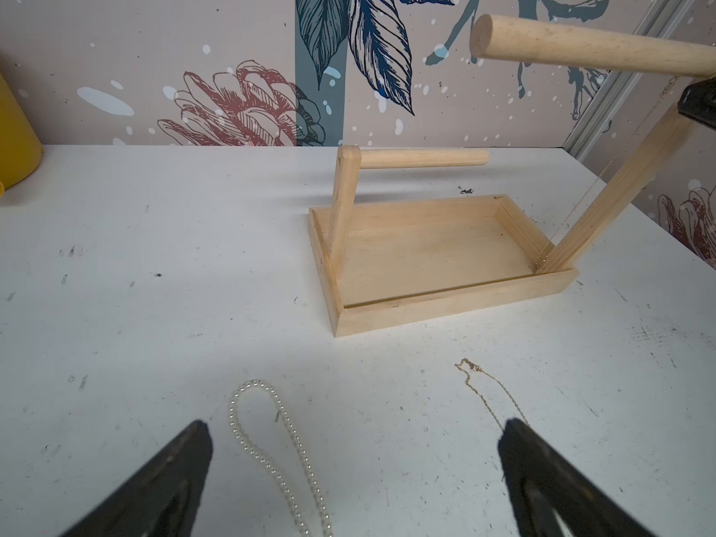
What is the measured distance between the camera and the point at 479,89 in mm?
587

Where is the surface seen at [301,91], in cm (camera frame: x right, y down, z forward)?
(-9.6, -28.0, 50.2)

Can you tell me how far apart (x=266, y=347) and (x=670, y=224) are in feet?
2.476

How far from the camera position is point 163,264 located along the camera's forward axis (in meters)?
0.327

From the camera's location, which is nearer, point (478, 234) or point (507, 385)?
point (507, 385)

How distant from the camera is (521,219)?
43.1cm

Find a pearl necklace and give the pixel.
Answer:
(271, 442)

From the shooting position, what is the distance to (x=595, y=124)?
2.226 ft

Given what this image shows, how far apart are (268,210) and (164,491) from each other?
0.365 metres

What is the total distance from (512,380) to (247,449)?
0.250m

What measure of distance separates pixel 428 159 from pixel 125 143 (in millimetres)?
497

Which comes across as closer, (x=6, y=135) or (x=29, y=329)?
(x=29, y=329)

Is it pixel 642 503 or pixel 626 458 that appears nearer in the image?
pixel 642 503

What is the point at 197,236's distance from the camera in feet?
1.179

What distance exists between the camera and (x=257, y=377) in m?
0.267

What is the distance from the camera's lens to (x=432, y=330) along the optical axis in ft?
1.074

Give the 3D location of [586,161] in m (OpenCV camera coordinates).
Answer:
(0.542, -0.238, 0.719)

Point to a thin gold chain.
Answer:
(475, 368)

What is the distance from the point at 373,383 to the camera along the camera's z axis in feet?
0.918
